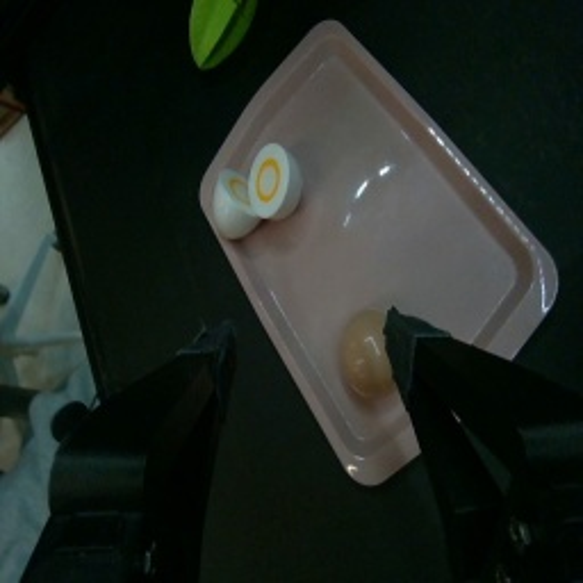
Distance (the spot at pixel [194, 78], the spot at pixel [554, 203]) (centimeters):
30.6
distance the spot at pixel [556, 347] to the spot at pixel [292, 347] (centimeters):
15.8
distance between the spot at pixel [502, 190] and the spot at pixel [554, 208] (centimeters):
2.9
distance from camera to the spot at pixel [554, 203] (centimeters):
21.0
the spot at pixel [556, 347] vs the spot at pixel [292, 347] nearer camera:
spot at pixel [556, 347]
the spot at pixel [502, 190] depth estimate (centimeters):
22.2
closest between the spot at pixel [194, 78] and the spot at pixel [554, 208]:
spot at pixel [554, 208]
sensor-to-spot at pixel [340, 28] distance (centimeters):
27.4
